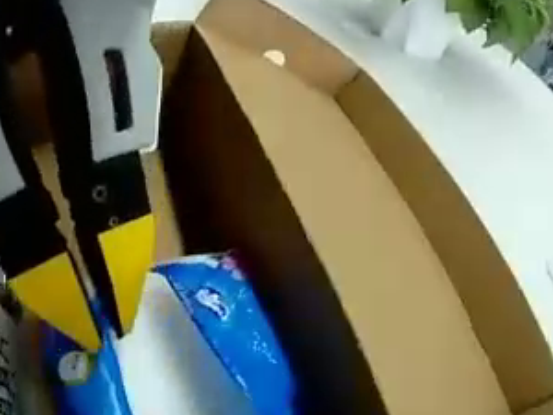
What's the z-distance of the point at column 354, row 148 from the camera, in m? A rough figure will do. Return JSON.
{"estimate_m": 0.27}
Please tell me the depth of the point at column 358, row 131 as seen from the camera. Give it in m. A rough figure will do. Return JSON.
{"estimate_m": 0.31}
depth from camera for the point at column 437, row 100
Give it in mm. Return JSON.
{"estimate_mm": 460}
